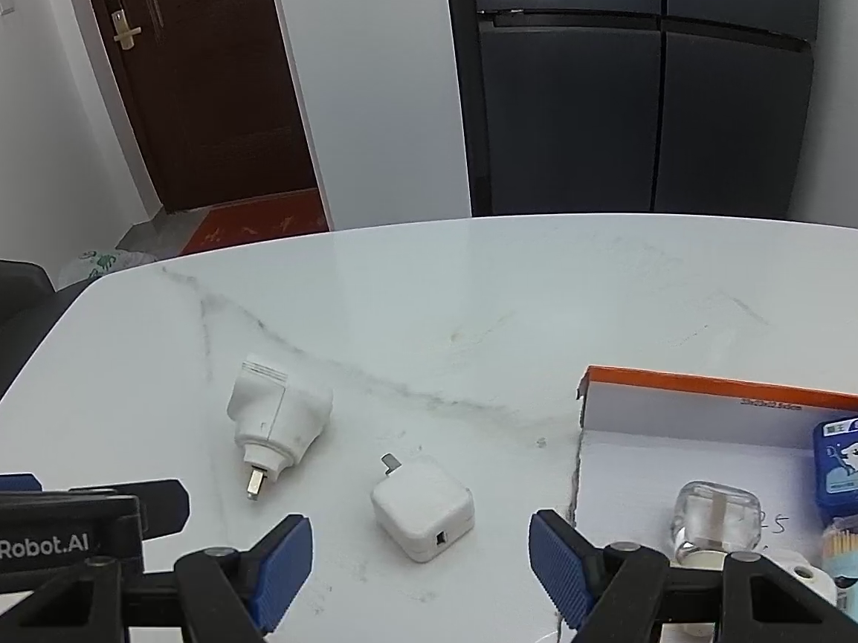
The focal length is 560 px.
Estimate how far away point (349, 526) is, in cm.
29.3
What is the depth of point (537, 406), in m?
0.34
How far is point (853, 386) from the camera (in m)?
0.31
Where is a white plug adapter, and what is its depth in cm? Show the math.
Position in the image: (280, 411)
Edge pixels: (230, 418), (306, 450)
Size in the image = √((306 − 230)² + (450 − 418)²) = 82 px
Real size ≈ 4.8 cm
Depth = focal length × real size ÷ size in the image = 560 × 4.8 ÷ 82 = 32.8 cm
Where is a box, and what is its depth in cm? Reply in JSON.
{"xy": [652, 432], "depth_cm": 30.0}
